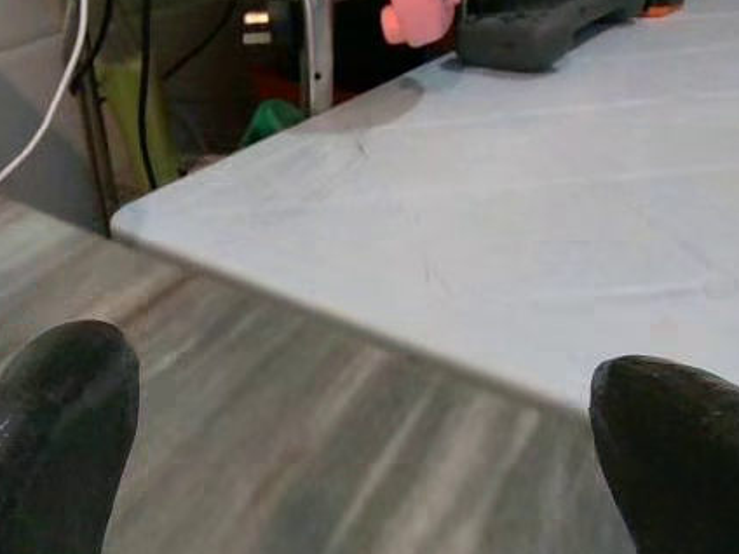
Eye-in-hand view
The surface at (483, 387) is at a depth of 24.7 cm.
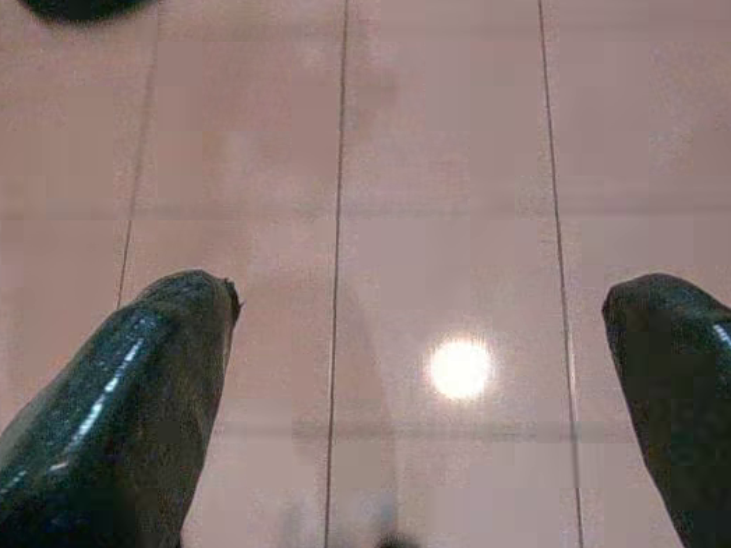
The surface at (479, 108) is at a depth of 83.2 cm.
